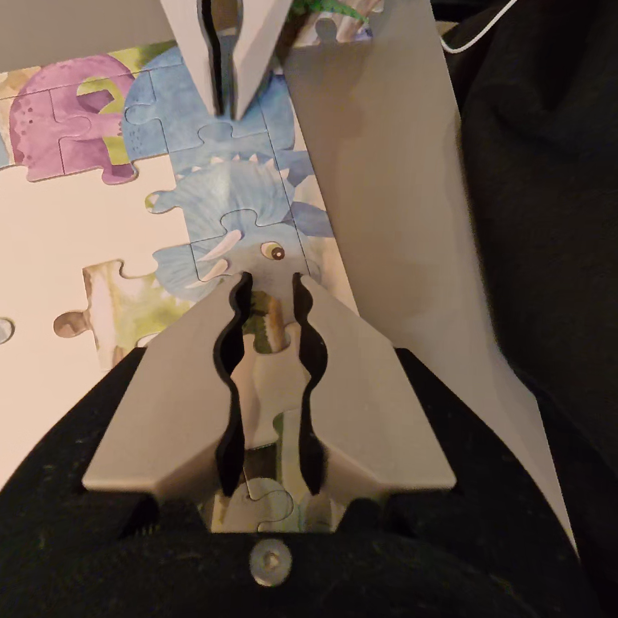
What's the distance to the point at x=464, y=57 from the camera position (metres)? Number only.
0.196
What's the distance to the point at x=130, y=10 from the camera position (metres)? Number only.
0.176
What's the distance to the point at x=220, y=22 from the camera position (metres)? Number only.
0.180
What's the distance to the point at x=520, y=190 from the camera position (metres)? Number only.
0.150
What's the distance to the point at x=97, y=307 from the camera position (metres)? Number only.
0.142
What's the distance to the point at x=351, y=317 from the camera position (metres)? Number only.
0.110
